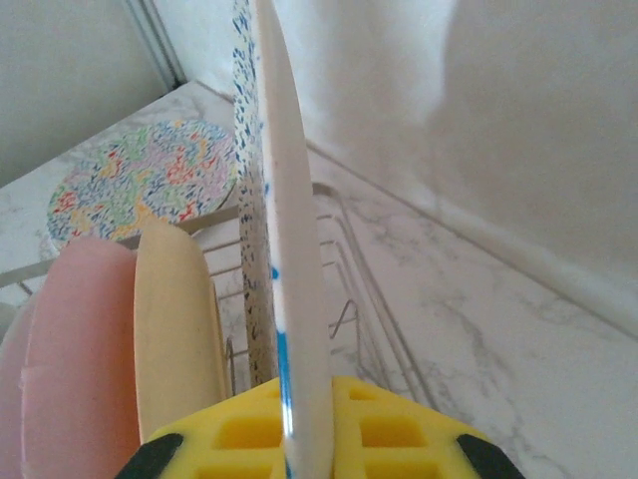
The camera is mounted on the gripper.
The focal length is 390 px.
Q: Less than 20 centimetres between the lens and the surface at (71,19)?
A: Nope
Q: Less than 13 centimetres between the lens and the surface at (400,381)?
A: Nope
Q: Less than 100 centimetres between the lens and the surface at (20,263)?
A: Yep
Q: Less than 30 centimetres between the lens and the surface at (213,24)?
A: Nope
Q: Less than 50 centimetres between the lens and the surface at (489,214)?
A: Yep
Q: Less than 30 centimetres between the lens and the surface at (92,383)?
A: Yep
